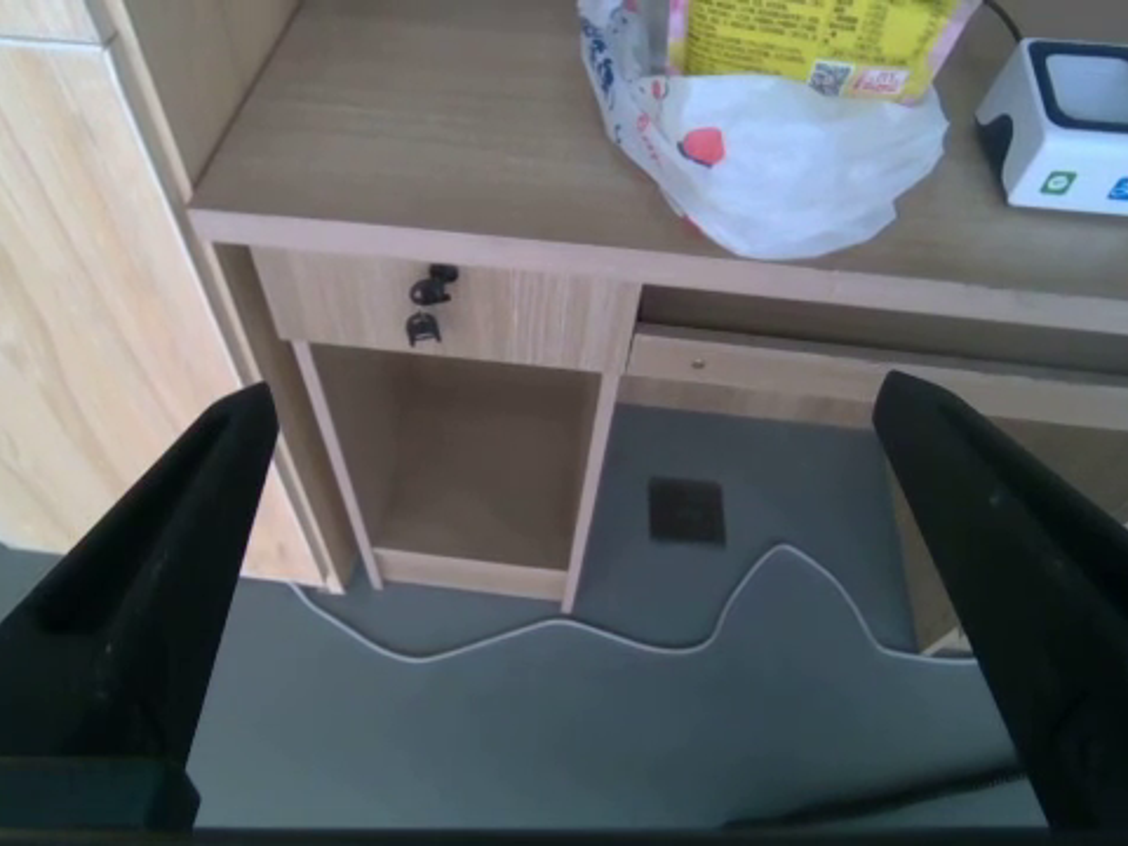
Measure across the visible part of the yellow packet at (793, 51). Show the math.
Real span ≈ 16.0 cm
Endpoints: (668, 51), (948, 51)
Apparent span = 948 - 668 = 280 px
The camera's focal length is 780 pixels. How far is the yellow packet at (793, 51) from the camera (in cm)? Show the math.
Distance = focal length × real span / apparent span = 780 × 16.0 / 280 = 44.6 cm
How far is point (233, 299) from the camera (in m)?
0.620
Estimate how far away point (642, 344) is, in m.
0.600
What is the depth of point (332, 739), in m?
0.987
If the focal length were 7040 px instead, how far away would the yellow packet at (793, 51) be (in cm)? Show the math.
Distance = focal length × real span / apparent span = 7040 × 16.0 / 280 = 402.3 cm
